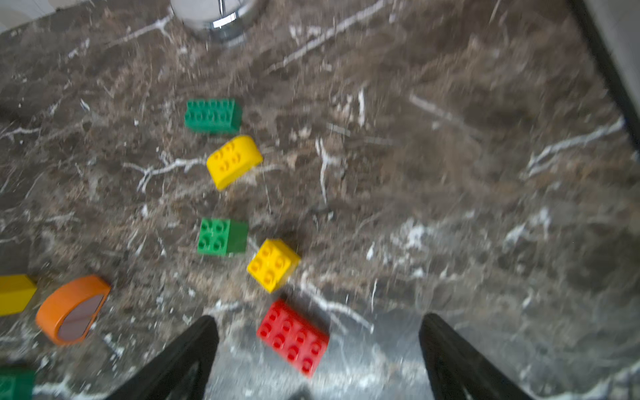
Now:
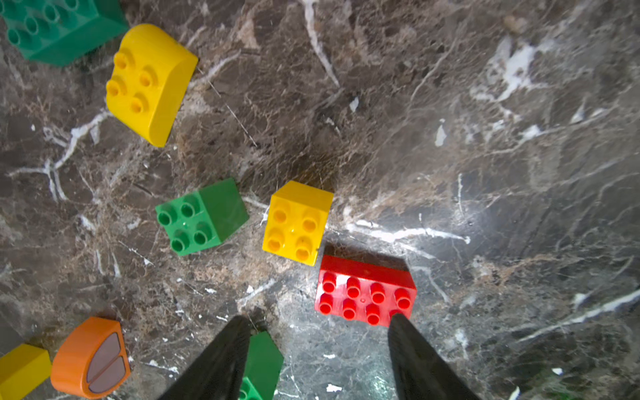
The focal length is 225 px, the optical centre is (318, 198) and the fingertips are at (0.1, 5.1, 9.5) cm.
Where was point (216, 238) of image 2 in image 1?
[224, 251]
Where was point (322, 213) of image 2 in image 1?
[287, 260]
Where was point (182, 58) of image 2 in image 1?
[256, 157]
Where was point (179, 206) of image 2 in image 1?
[215, 223]
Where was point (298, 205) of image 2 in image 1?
[277, 251]
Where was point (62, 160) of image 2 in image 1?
[159, 171]
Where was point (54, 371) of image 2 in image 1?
[45, 304]
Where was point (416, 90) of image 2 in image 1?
[363, 223]
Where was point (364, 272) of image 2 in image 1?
[299, 319]
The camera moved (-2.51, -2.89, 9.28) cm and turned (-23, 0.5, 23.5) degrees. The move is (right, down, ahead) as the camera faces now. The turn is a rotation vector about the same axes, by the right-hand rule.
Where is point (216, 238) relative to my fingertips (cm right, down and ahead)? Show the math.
Match in image 1: (224, 251)
Lens distortion: small
Corrected for the turn = (224, 251) rotated by (23, -0.5, -23.5) degrees = (236, 194)
Disparity in y = 194 - 238 = -44 px
Pixels from centre = 194 - 198 = -4 px
Depth = (focal length × move down - pixels from centre × move ahead) / disparity = (225 × (-2.89) - (-4) × 9.28) / (-44) = (-650.25 - (-37.12)) / (-44) = -613.13 / (-44) = 13.9 cm
Right of the camera ≈ -6.3 cm
Down from the camera ≈ 2.3 cm
Offset = (right, down, depth) - fingertips = (-6.3, 2.3, 13.9) - (0.1, 5.1, 9.5) = (-6.4, -2.8, 4.4) cm
Is that point where the fingertips would close? no
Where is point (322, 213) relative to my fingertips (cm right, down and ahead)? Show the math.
Match in image 1: (287, 260)
Lens distortion: small, but non-square pixels can throw off triangulation
Depth ≈ 11.9 cm
Right of the camera = (x - centre x) × depth / focal length = (322 - 318) × 11.9 / 225 = 0.2 cm
Down from the camera = (y - centre y) × depth / focal length = (213 - 198) × 11.9 / 225 = 0.8 cm
Offset = (right, down, depth) - fingertips = (0.2, 0.8, 11.9) - (0.1, 5.1, 9.5) = (0.1, -4.3, 2.4) cm
Is that point where the fingertips would close? no
